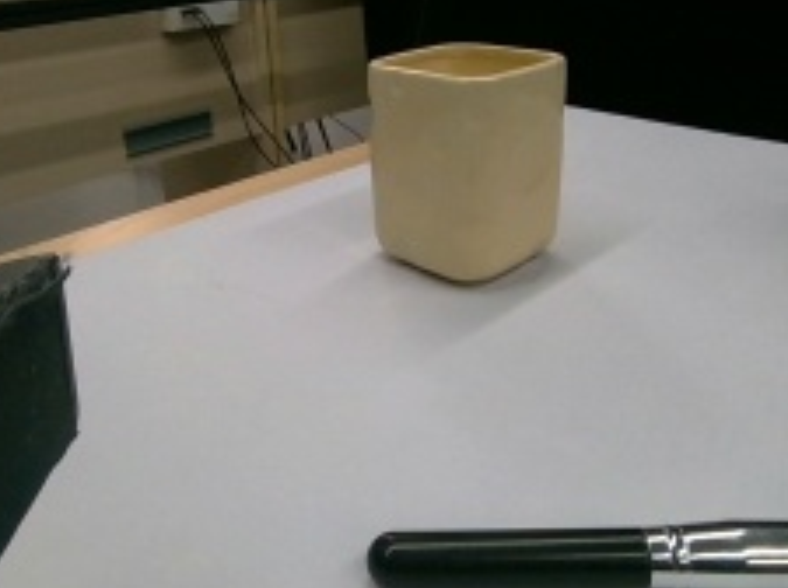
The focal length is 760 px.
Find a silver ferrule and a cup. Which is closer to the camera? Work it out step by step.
Silver ferrule: pixel (765, 558), depth: about 21.2 cm
Cup: pixel (464, 96), depth: about 35.5 cm
Comparison: 21.2 < 35.5
Answer: silver ferrule
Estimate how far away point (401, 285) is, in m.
0.408
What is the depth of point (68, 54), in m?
1.454
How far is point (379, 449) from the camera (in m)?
0.284
